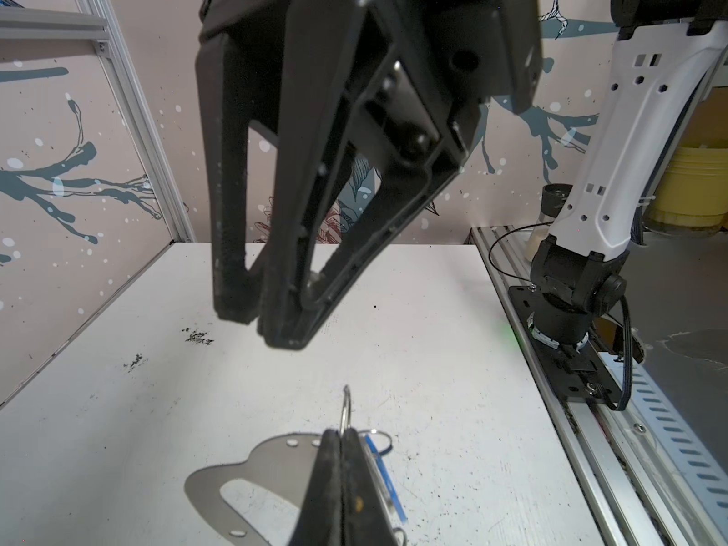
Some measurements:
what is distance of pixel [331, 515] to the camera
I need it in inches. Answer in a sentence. The camera sees pixel [331, 515] at a depth of 2.5 inches.
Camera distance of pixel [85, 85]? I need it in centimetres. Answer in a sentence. Pixel [85, 85] appears at a camera distance of 51.9 centimetres.
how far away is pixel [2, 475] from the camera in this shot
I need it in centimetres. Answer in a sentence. Relative to the camera, pixel [2, 475] sits at a depth of 31.6 centimetres.
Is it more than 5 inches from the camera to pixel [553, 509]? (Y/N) Y
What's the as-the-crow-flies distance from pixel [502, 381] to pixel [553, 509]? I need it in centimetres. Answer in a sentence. The distance of pixel [502, 381] from pixel [553, 509] is about 13.1 centimetres.
